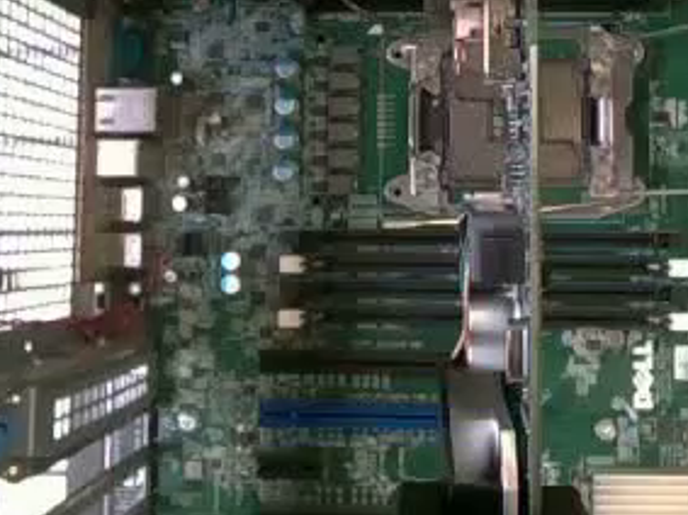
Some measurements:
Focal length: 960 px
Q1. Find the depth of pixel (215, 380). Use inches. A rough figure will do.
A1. Close to 16 in.

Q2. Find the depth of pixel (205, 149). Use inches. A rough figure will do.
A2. It's 15 in away.

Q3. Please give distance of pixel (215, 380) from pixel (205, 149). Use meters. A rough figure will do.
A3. ~0.09 m

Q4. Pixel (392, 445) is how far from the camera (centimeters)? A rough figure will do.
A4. It's roughly 39 cm from the lens.

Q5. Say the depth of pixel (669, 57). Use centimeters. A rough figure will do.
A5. It's about 36 cm away.

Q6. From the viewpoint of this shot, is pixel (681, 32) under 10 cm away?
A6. No.

